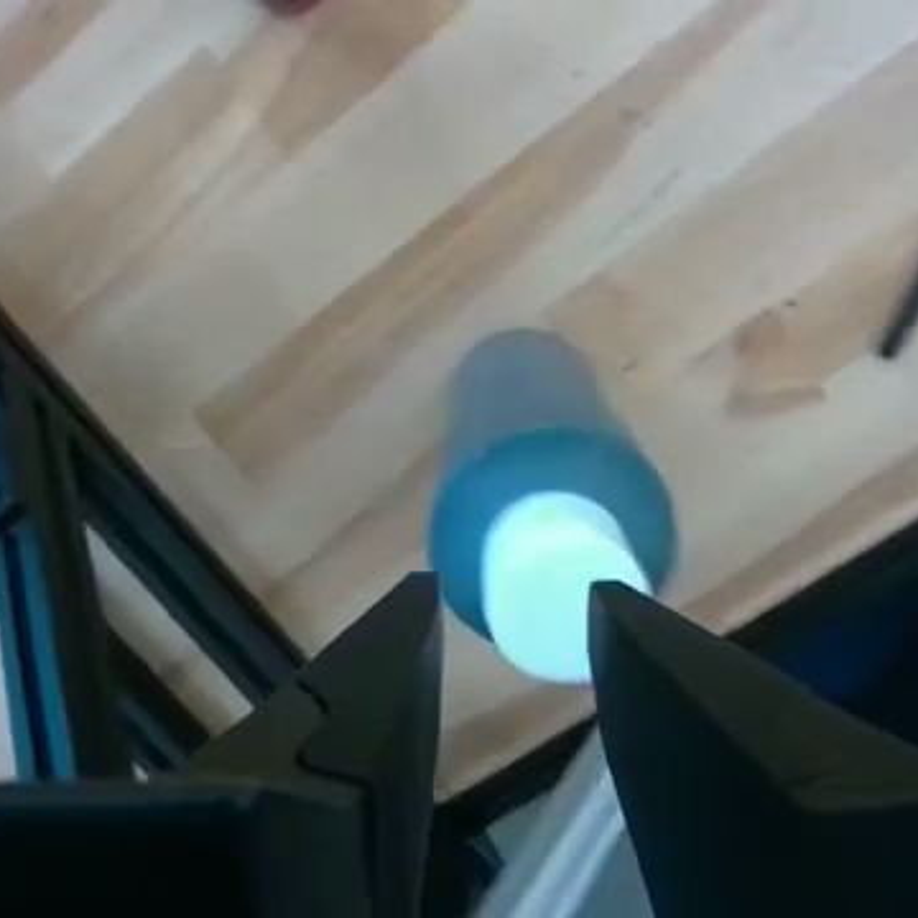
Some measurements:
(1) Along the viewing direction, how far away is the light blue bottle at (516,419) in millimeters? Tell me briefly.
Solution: Around 169 millimetres.
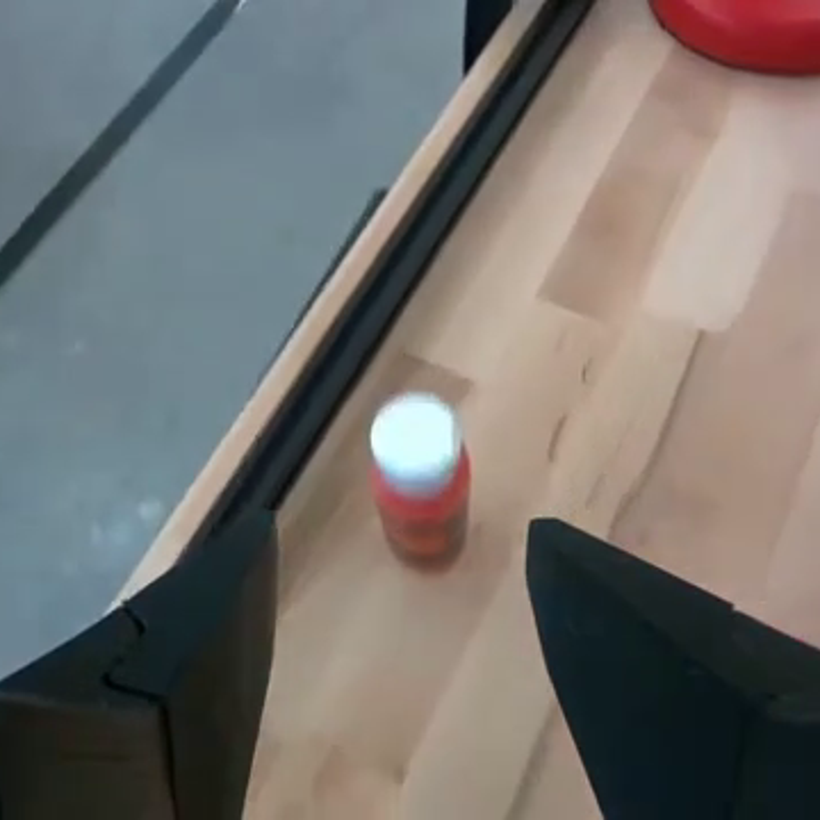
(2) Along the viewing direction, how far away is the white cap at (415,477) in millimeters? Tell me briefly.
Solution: Around 217 millimetres.
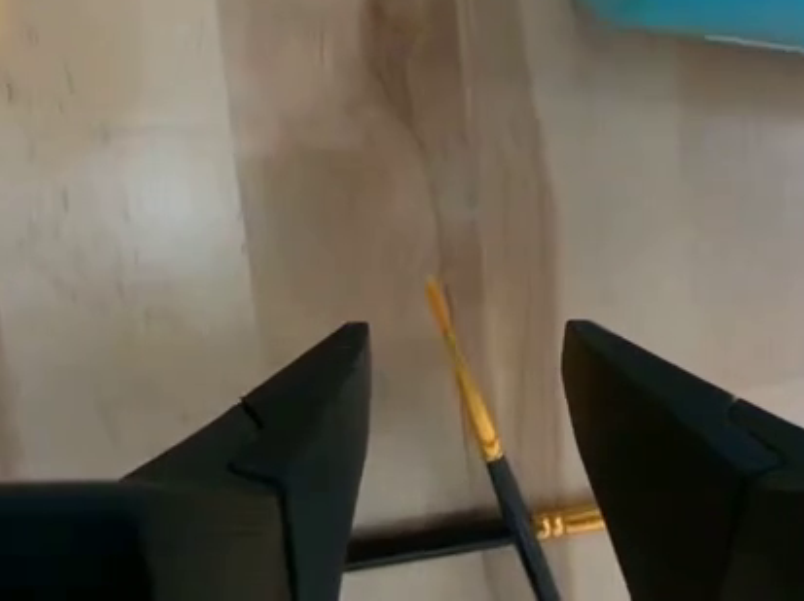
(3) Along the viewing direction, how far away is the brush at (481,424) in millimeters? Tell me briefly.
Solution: Around 124 millimetres.
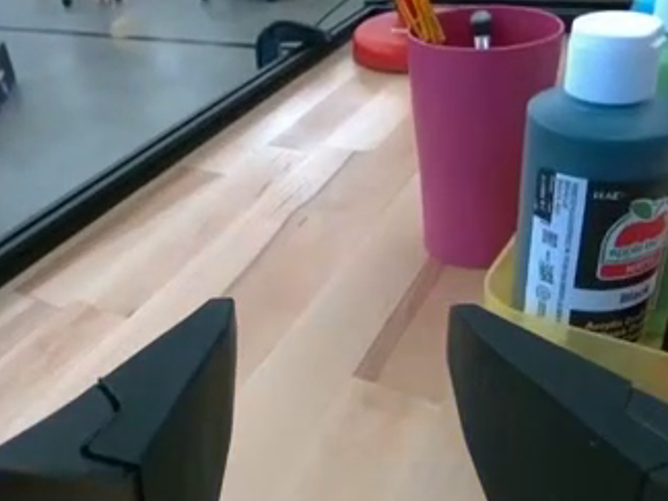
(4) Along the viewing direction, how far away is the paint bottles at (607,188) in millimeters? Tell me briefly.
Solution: Around 209 millimetres.
